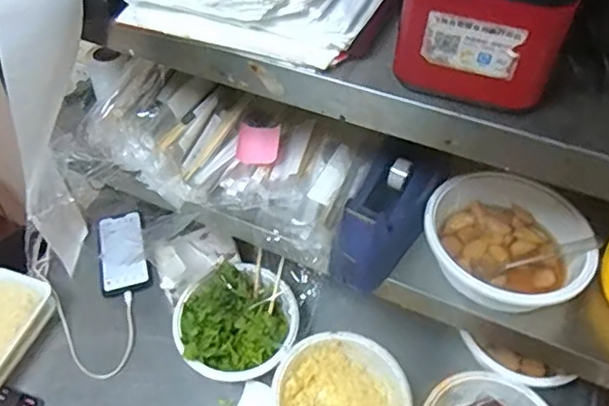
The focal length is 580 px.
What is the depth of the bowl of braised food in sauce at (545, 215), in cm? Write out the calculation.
Edges: (424, 233), (594, 233)
Physical size ~ 18.8 cm
Size in pixels = 594 - 424 = 170 px
Distance = focal length * physical size / size in pixels = 580 * 18.8 / 170 = 64.1 cm
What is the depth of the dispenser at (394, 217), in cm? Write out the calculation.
Edges: (426, 152), (343, 284)
Physical size ~ 17.3 cm
Size in pixels = sqrt((426 - 343)**2 + (284 - 152)**2) = 156 px
Distance = focal length * physical size / size in pixels = 580 * 17.3 / 156 = 64.3 cm
